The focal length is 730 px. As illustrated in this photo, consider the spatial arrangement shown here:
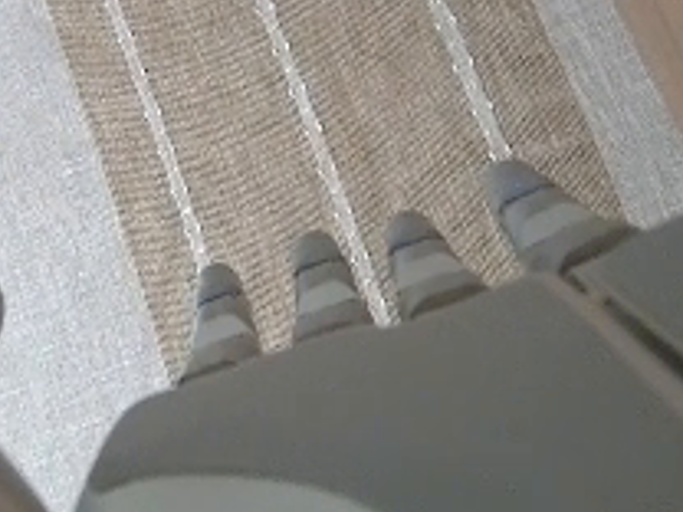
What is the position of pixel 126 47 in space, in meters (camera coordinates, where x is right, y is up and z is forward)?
(-0.160, 0.143, 0.511)

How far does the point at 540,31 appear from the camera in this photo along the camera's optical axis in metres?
0.486

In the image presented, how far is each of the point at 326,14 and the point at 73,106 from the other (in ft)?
0.648

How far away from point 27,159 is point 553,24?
37.5 centimetres

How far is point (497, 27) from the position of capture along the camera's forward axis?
48.8cm

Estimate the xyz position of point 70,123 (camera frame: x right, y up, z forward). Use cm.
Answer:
(-20.5, 9.2, 51.7)

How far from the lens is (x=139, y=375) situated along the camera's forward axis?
1.690ft

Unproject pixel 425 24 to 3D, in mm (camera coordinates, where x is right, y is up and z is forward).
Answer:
(51, 141, 492)

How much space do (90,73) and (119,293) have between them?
0.154 meters

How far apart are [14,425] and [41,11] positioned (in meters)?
0.295

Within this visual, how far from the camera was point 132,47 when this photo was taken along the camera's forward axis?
51.0cm

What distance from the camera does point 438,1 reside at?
1.609ft

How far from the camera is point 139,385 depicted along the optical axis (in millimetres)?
515

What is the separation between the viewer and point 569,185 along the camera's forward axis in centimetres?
48.6

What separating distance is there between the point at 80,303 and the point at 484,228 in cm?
28.4

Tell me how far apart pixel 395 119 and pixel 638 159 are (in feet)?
0.459

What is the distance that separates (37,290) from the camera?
0.522 meters

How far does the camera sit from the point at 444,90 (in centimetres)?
49.2
